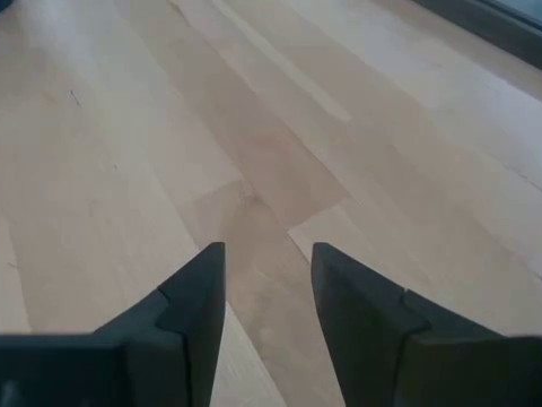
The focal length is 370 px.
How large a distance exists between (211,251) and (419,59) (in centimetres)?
28.4

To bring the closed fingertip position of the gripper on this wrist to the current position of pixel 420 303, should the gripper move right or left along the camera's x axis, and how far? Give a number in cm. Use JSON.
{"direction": "right", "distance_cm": 2.7}

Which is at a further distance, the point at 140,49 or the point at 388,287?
the point at 140,49

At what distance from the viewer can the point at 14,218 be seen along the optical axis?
0.21 m

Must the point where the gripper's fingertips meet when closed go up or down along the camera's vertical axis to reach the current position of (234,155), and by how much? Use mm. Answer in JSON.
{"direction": "up", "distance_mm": 51}

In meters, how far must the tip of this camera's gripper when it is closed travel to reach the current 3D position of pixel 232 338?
0.08

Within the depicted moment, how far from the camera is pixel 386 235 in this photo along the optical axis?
0.21 meters

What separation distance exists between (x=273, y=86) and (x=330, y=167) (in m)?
0.09

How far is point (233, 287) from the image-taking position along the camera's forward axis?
191 mm

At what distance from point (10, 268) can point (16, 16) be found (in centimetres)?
30.4

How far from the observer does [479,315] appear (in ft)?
0.61

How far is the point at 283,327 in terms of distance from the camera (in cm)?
18.0

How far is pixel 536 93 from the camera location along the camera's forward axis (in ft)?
0.93

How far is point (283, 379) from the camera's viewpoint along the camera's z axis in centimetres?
16.7

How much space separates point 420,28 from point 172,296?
35.1 cm

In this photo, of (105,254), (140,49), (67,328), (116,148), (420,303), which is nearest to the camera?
(420,303)

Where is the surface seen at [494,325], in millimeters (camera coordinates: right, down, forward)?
(106, 58, 184)

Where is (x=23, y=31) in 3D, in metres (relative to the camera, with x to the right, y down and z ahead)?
(-0.243, -0.169, 0.339)

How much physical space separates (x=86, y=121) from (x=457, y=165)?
0.26 m

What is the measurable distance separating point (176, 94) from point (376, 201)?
0.17 meters

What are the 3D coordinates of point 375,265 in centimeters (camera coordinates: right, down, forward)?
(5.5, 3.3, 20.1)

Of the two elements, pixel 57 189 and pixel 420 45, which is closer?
pixel 57 189

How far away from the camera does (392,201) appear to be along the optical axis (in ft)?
0.74

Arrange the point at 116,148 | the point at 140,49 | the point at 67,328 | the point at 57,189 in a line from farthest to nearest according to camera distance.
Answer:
the point at 140,49 → the point at 116,148 → the point at 57,189 → the point at 67,328

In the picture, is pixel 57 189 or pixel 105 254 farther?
pixel 57 189

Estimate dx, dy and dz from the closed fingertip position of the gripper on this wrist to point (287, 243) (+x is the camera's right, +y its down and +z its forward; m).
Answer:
(0.007, 0.004, 0.098)

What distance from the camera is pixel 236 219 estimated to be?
0.22 metres
